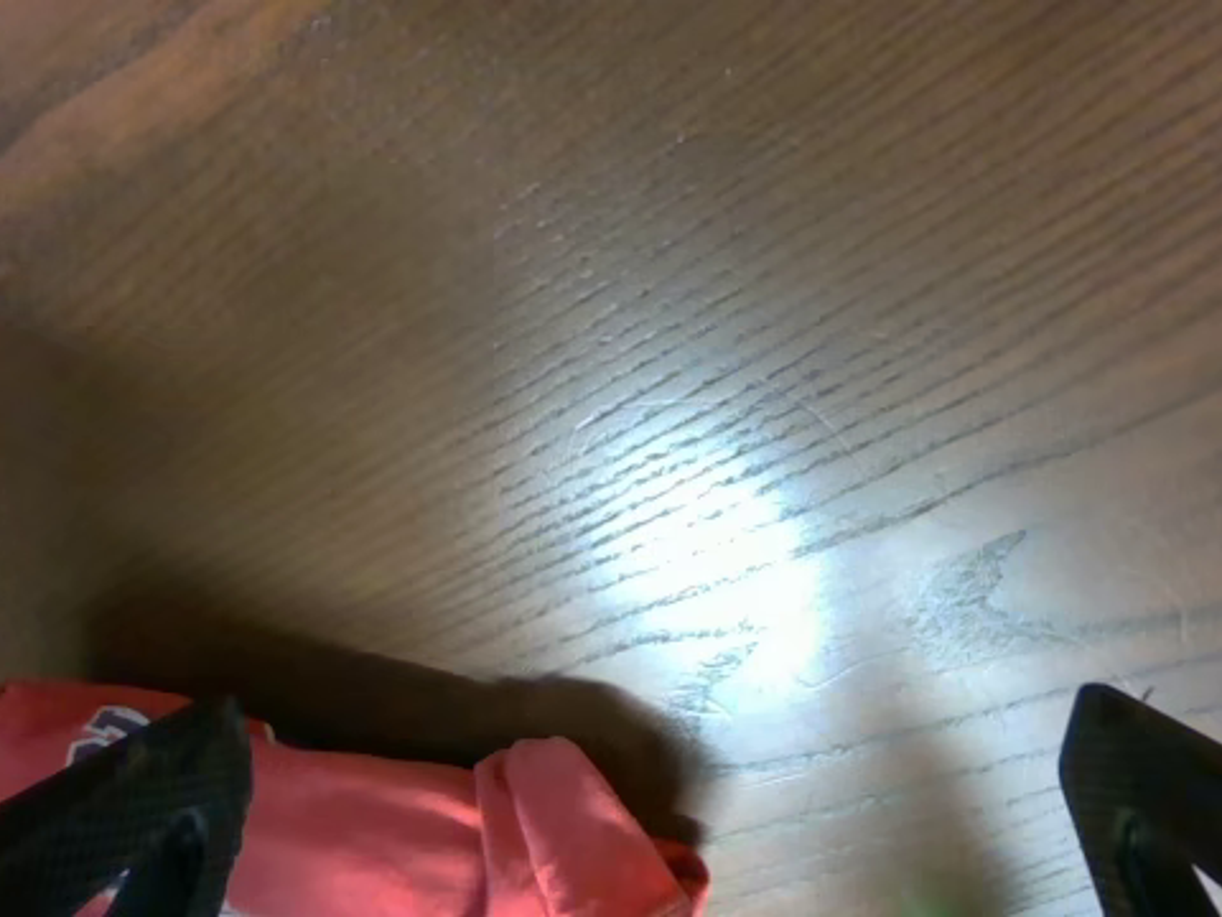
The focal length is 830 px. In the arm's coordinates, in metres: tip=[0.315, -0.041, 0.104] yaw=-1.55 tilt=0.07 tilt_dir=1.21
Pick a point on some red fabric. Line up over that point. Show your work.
Red fabric: at (383, 836)
Spot straight below the gripper: (682, 409)
Offset right in the picture ≈ -0.079 m
Offset up in the picture ≈ -0.114 m
Picture right, in the arm's axes = (cos(yaw), sin(yaw)) = (cos(-1.55), sin(-1.55)) = (0.021, -1.000)
Picture up, in the arm's axes = (-sin(yaw), cos(yaw)) = (1.000, 0.021)
Move = offset right × picture right + offset up × picture up = -0.079 × (0.021, -1.000) + (-0.114) × (1.000, 0.021) = (-0.116, 0.077) m
New position = tip + move = (0.315, -0.041) + (-0.116, 0.077) = (0.199, 0.036) m
Distance to move = √((-0.116)² + 0.077²) = 0.139 m
Lined up to begin with (within 0.02 m)? 0.139 ≥ 0.02, so no
